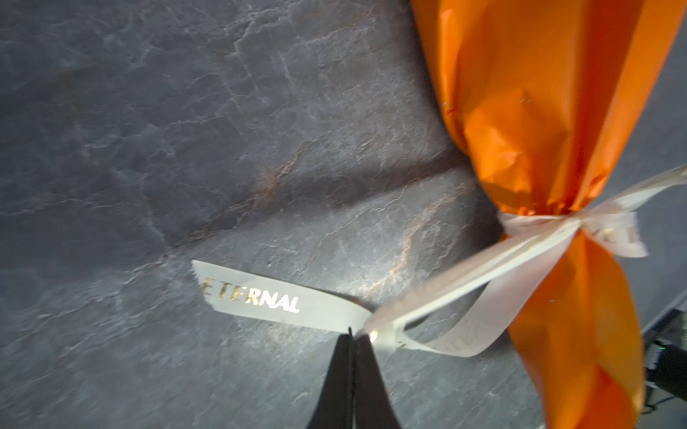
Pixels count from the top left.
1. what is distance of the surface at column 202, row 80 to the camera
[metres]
0.133
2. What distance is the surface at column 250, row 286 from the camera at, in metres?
0.154
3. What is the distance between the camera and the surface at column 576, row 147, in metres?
0.135
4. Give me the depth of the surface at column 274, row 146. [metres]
0.150
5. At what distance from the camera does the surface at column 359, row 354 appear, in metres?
0.079
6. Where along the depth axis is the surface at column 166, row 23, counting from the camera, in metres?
0.125
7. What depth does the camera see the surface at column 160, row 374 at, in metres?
0.142
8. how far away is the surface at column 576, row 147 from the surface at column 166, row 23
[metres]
0.229
